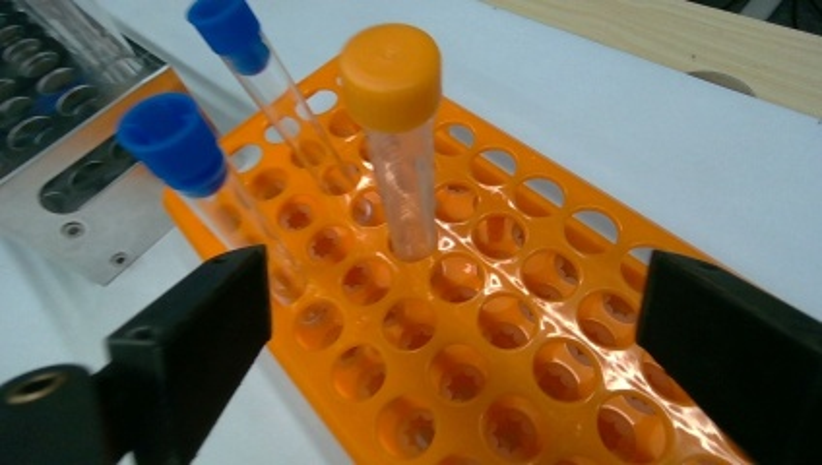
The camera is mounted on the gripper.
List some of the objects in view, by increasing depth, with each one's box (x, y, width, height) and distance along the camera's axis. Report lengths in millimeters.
orange-capped test tube: [339, 23, 103, 239]; 80 mm
blue-capped test tube: [116, 93, 188, 211]; 85 mm
clear plastic tube: [366, 120, 70, 142]; 102 mm
clear plastic tube: [182, 165, 124, 139]; 108 mm
blue-capped test tube: [188, 0, 171, 194]; 110 mm
clear plastic tube: [225, 35, 134, 161]; 131 mm
orange test tube rack: [221, 60, 525, 405]; 137 mm
clear plastic tube: [19, 0, 126, 93]; 207 mm

